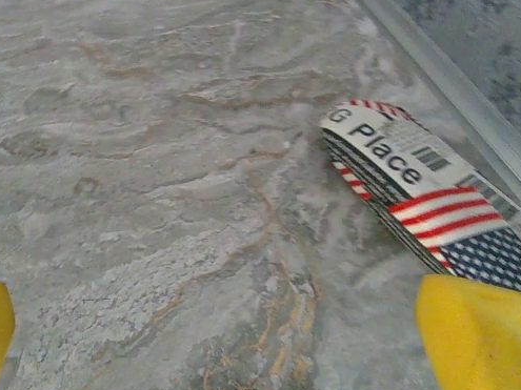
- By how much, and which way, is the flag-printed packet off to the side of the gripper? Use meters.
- 0.104 m to the right.
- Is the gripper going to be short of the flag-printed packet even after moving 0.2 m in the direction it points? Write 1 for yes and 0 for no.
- 0
